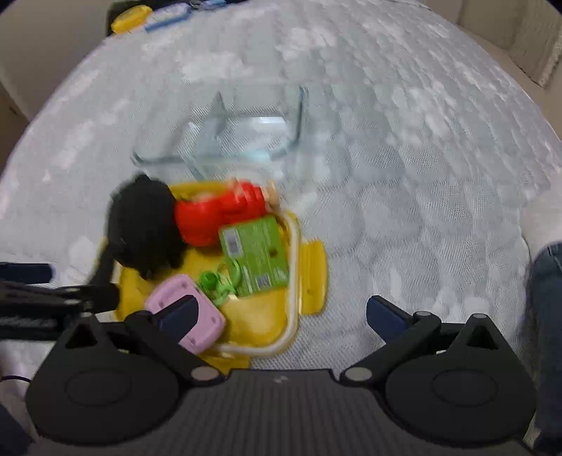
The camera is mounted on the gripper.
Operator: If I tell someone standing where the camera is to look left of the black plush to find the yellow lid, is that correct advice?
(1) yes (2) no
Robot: (2) no
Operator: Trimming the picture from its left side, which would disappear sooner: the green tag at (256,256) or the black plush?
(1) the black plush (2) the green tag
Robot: (1) the black plush
